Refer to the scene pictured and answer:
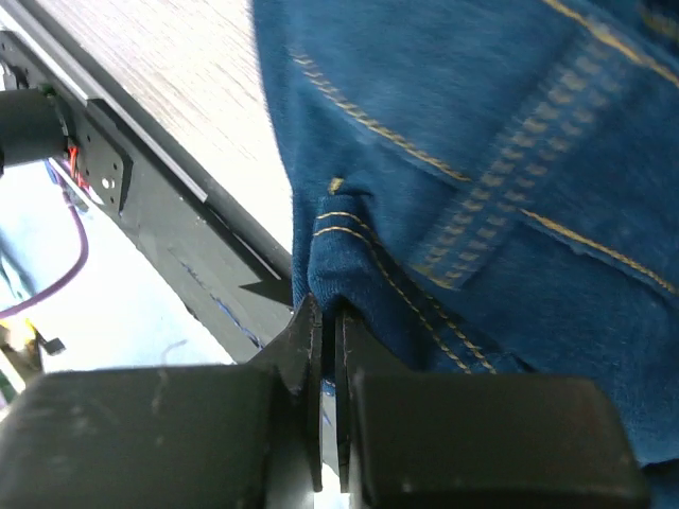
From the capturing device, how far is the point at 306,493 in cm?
7.4

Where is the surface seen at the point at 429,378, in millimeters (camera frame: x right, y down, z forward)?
(7, 10, 34)

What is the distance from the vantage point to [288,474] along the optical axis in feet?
0.177

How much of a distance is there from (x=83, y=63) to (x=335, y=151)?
29.9cm

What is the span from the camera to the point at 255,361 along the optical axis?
8.3 centimetres

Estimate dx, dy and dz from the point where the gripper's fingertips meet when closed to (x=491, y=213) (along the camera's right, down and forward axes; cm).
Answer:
(5.8, -3.3, 0.3)

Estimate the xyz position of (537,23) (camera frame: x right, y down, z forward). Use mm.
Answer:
(68, -80, 143)

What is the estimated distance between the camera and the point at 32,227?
0.567 meters

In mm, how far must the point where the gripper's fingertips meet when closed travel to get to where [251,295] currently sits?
189

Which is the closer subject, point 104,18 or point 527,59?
point 527,59

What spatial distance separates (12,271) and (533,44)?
31.95 inches

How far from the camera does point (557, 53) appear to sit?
14.5 cm

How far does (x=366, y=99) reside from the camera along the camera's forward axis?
0.544 ft

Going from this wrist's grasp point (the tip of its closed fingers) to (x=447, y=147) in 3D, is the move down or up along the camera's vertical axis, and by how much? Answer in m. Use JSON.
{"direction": "up", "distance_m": 0.057}

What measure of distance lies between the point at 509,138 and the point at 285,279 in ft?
0.664

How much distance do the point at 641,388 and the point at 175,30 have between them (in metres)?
0.312

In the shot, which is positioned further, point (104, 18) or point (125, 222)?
point (125, 222)

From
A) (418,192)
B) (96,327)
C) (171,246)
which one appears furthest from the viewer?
(96,327)

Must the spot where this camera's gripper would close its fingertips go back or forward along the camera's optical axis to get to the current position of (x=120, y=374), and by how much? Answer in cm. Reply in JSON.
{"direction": "back", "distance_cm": 11.6}

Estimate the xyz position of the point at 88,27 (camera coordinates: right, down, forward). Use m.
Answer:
(-0.196, -0.176, 0.319)

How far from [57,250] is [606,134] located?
24.11 inches

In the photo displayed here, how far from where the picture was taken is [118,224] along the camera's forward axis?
16.11 inches

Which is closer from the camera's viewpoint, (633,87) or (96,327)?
(633,87)

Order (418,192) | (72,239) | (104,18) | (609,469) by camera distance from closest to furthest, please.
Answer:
(609,469)
(418,192)
(104,18)
(72,239)

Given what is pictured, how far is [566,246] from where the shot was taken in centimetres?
15.3

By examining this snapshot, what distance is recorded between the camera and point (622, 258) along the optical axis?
15.1 cm

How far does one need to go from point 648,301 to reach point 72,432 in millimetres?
180
